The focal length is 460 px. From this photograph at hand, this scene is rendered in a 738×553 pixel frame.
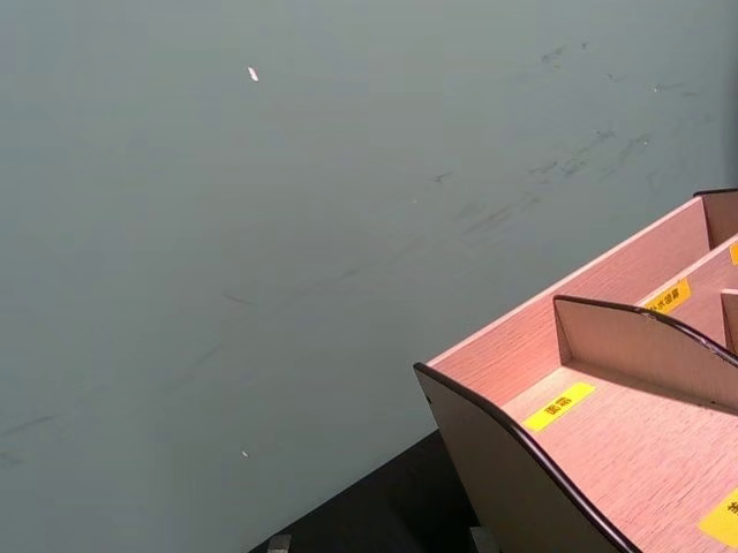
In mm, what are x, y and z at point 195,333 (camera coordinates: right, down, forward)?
(-140, 51, 363)

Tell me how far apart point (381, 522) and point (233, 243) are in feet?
0.83

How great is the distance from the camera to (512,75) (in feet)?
1.35

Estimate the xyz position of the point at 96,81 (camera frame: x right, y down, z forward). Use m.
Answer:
(-0.192, -0.132, 0.315)

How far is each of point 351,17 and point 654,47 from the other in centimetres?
32.0

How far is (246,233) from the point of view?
0.36m

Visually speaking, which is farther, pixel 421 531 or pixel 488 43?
pixel 488 43

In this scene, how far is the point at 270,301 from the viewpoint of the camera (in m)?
0.38

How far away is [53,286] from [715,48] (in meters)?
0.67

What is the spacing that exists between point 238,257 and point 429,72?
22.5 cm

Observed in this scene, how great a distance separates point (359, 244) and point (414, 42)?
17.7 cm

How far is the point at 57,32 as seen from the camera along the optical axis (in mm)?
303

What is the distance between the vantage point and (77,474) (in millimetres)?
352

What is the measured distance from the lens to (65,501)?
0.35 metres

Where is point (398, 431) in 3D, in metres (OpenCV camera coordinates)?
(0.026, 0.154, 0.431)

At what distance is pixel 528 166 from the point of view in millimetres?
433

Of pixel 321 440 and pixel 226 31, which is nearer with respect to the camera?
pixel 226 31

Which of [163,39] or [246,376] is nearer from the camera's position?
[163,39]

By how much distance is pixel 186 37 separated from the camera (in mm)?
327

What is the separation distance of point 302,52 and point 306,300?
0.651ft

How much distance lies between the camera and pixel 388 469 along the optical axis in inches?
16.20
